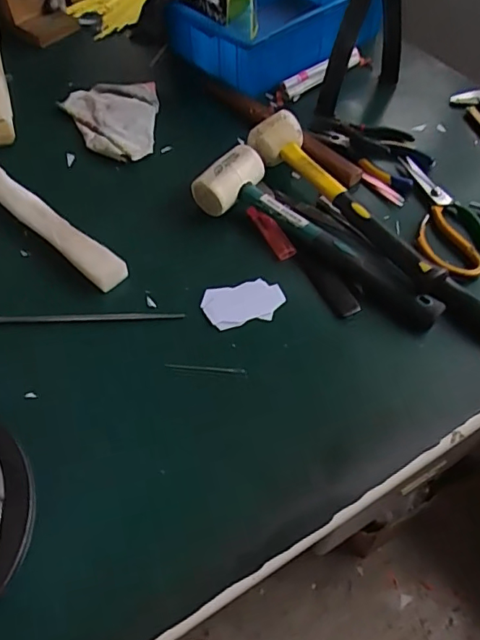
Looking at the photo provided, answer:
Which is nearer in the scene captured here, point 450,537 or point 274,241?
point 274,241

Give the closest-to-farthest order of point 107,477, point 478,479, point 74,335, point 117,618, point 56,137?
point 117,618
point 107,477
point 74,335
point 56,137
point 478,479

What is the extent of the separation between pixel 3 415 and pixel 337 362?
0.299 meters

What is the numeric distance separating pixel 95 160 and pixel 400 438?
480 millimetres

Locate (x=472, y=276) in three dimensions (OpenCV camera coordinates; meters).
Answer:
(0.231, -0.044, 0.540)

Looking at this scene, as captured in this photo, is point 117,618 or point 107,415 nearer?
point 117,618

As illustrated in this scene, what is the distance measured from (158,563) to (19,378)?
204 millimetres

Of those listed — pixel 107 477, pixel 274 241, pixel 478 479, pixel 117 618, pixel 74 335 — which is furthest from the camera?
pixel 478 479

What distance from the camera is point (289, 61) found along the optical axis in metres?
0.736

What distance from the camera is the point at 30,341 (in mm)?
495

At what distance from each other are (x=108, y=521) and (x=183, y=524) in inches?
2.21

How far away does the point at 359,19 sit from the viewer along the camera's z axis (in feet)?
2.083

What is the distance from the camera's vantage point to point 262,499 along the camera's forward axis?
0.417 meters

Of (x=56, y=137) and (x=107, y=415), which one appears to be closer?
(x=107, y=415)

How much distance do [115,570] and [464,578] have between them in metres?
0.943

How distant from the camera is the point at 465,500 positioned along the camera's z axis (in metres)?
1.105

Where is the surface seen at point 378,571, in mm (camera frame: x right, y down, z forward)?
(276, 502, 1094)

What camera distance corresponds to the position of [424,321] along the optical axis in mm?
502

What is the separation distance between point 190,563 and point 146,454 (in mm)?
91

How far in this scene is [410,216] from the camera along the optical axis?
590 millimetres

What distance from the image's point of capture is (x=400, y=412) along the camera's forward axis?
1.530 feet

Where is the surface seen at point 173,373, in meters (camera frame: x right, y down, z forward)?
(-0.060, 0.048, 0.479)

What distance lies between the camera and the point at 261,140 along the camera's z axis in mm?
608
